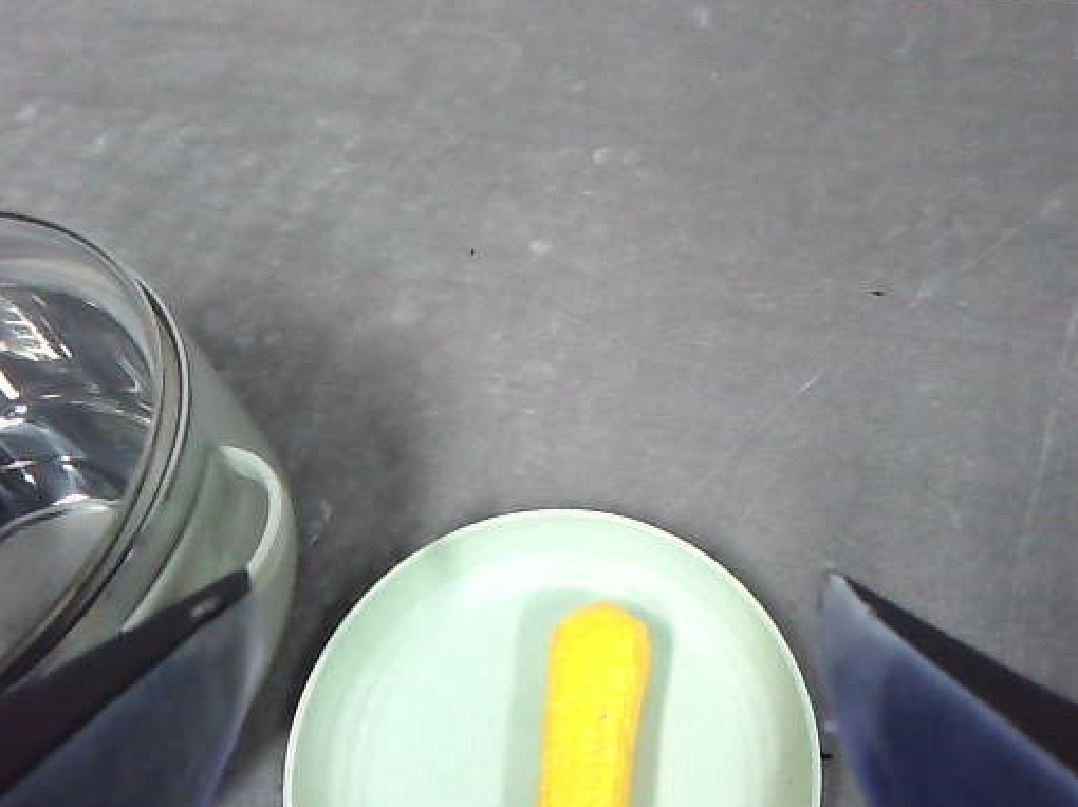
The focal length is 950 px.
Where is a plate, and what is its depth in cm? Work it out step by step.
Location: (417, 755)
Edges: (294, 715), (814, 715)
Apparent span = 814 - 294 = 520 px
Physical span ≈ 19.9 cm
Depth = focal length * physical span / apparent span = 950 * 19.9 / 520 = 36.4 cm
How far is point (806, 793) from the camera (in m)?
0.341
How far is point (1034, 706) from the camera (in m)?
0.093
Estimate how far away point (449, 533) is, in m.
0.447
